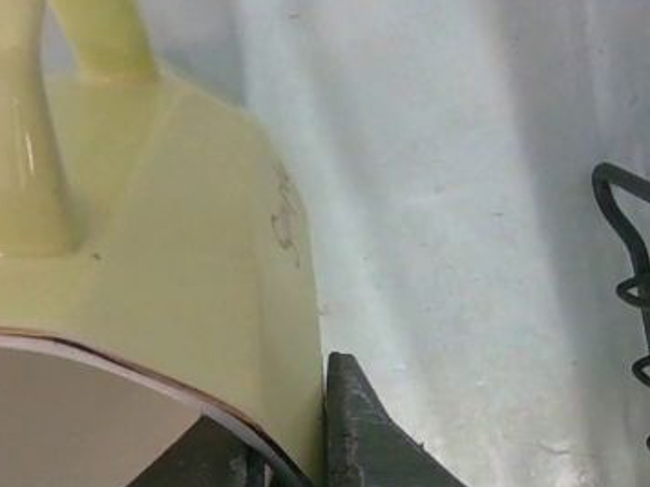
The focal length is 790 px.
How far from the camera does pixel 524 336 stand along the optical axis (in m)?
0.237

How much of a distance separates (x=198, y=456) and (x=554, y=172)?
158 mm

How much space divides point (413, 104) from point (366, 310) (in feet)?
0.198

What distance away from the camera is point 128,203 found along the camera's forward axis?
0.351ft

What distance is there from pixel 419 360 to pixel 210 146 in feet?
0.413

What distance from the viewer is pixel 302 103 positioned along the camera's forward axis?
0.668ft

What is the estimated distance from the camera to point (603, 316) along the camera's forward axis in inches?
9.36

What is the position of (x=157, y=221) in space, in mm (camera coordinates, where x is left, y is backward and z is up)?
(23, -107, 3)

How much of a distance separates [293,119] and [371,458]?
129 millimetres

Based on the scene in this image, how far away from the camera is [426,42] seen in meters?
0.202

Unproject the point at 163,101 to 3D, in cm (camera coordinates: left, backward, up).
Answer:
(2.8, -13.6, 2.5)

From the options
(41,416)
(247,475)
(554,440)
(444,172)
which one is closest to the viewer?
(247,475)

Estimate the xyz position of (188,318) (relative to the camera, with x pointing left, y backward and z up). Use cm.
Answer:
(1.7, -9.5, -0.9)

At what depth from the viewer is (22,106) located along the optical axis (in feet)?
0.266

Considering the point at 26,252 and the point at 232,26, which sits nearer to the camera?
the point at 26,252

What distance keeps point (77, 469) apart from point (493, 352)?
0.454ft

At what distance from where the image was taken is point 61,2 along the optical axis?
0.125m

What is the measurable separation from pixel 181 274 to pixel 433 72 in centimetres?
12.4

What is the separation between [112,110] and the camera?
0.130 metres

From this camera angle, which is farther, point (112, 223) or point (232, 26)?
point (232, 26)

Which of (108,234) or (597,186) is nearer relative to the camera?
(108,234)

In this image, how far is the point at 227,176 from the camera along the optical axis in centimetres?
12.6

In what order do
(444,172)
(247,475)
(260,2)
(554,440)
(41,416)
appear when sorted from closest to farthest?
(247,475) < (41,416) < (260,2) < (444,172) < (554,440)
